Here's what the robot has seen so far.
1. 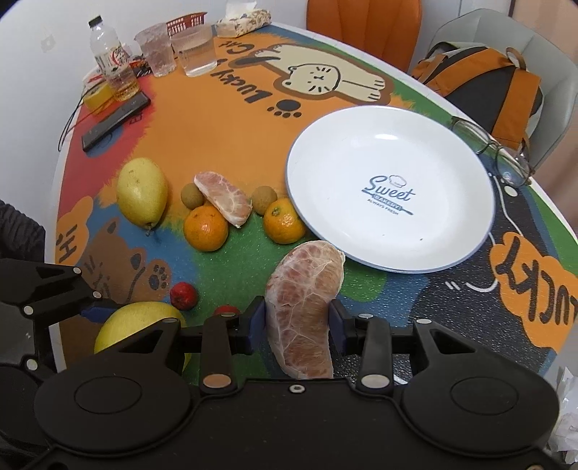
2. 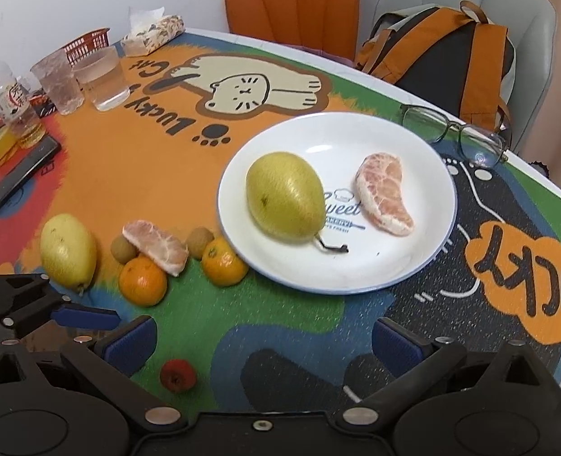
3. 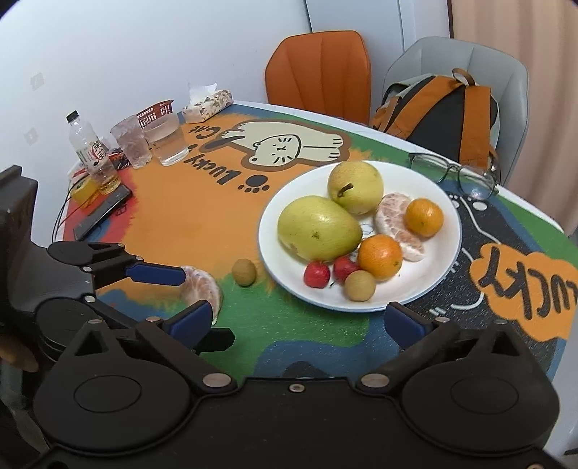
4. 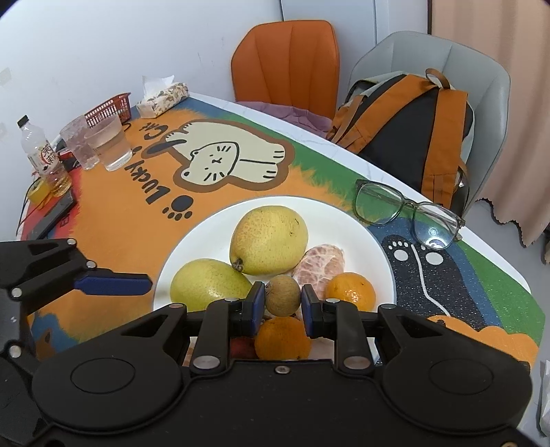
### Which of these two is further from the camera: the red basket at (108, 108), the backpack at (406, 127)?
the red basket

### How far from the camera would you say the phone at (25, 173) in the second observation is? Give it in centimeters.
43.0 cm

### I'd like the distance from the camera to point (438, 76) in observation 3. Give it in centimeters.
56.5 cm

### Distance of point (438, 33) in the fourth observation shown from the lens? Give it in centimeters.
76.7 cm

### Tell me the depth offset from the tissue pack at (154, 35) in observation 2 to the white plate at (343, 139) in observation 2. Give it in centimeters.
-30.8 cm

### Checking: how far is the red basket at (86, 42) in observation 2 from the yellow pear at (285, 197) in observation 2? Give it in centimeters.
86.7 cm

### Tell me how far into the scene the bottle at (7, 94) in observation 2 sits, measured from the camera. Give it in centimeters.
41.8 cm

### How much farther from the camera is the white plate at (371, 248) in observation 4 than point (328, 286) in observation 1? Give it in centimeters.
6.8 cm

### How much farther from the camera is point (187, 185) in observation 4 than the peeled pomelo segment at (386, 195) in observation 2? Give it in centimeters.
8.6 cm

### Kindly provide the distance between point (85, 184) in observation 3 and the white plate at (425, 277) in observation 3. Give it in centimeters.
71.3 cm

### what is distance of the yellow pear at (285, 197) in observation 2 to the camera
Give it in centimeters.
25.3 cm

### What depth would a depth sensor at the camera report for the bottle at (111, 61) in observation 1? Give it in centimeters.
37.0 cm

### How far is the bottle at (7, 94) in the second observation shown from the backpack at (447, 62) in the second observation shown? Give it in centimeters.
82.0 cm

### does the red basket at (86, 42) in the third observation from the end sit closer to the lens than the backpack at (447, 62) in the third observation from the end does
no

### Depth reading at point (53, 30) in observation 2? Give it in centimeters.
66.3 cm

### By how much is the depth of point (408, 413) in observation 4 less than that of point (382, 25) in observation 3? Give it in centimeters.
72.1 cm

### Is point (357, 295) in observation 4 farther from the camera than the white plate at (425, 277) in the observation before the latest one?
no

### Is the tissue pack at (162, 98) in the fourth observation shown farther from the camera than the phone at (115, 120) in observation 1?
yes

